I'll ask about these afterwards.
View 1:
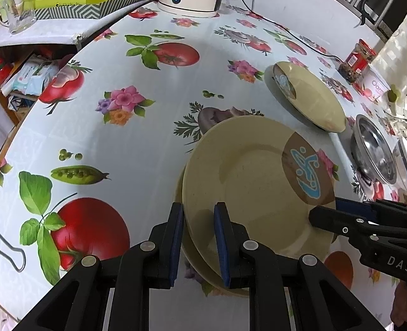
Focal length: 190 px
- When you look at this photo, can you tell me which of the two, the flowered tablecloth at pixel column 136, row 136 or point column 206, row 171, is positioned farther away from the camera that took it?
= flowered tablecloth at pixel column 136, row 136
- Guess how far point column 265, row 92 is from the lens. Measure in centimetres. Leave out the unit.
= 24.5
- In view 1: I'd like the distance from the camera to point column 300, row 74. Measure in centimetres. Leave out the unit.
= 28.1
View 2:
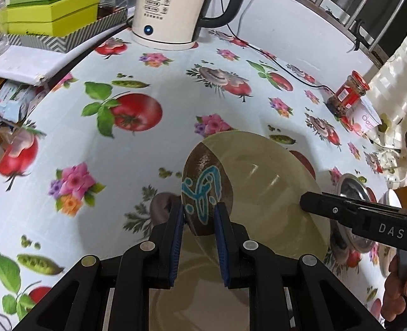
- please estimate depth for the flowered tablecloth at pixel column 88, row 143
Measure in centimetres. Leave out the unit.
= 18.5
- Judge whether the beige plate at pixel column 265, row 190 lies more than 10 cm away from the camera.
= Yes
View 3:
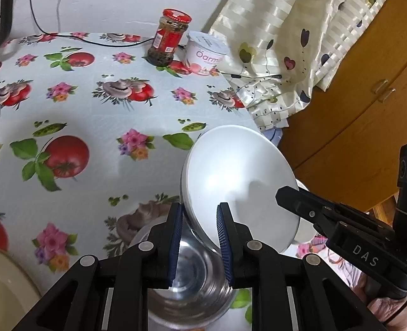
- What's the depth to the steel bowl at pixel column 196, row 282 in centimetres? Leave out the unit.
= 20.7
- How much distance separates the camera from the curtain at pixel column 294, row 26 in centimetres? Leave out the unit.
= 48.7
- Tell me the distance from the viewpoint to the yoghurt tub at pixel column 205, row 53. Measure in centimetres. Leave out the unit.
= 40.2
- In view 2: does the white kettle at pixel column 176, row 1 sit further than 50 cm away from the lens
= No
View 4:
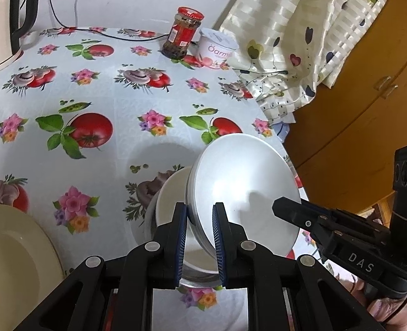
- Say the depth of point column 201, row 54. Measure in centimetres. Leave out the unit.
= 46.1
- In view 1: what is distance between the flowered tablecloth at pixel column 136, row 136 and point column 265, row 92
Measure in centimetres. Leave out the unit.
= 18.2
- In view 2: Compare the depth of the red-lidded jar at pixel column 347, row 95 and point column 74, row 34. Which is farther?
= red-lidded jar at pixel column 347, row 95
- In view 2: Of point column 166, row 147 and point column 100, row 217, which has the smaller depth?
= point column 100, row 217
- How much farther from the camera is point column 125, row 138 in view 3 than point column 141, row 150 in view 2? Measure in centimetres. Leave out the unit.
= 6.5
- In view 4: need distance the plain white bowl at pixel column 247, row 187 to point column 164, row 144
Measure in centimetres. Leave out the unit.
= 15.2
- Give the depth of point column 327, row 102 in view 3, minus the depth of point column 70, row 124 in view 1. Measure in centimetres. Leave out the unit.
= 64.4
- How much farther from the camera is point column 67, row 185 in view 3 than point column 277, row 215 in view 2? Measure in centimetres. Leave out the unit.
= 3.6
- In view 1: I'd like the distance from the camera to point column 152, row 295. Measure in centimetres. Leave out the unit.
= 11.4
